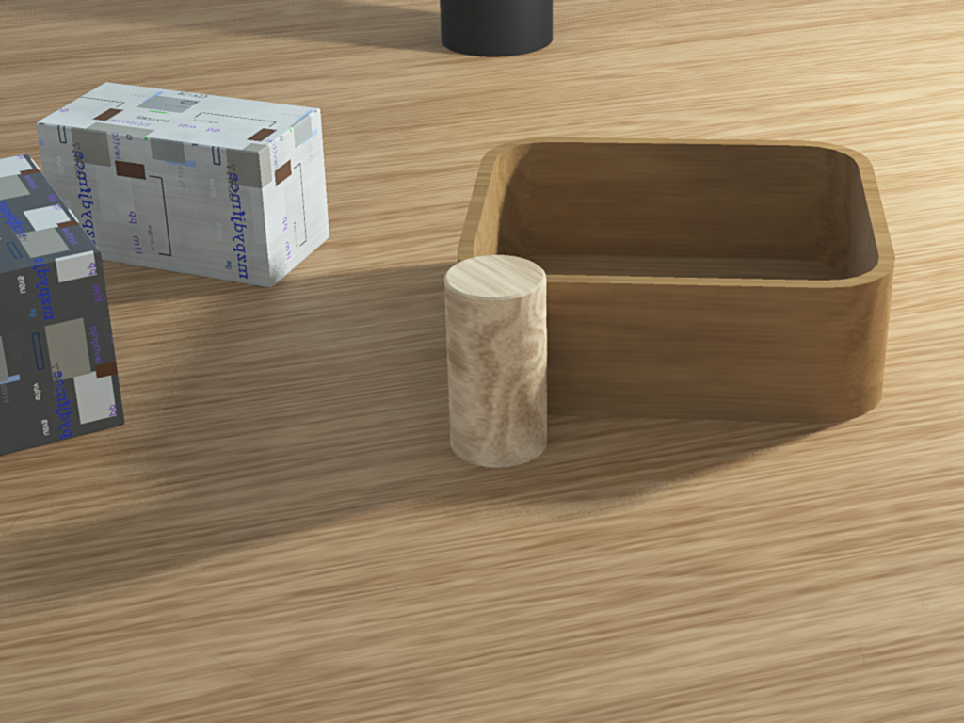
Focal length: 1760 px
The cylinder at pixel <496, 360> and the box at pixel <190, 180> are 23.6 cm apart.
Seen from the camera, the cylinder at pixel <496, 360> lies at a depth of 68.4 cm.
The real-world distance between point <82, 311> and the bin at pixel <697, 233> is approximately 31.1 cm.
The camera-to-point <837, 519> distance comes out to 67.0 cm.
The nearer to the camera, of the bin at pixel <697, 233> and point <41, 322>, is point <41, 322>.
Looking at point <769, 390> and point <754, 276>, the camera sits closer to point <769, 390>.
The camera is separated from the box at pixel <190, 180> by 84.8 cm.
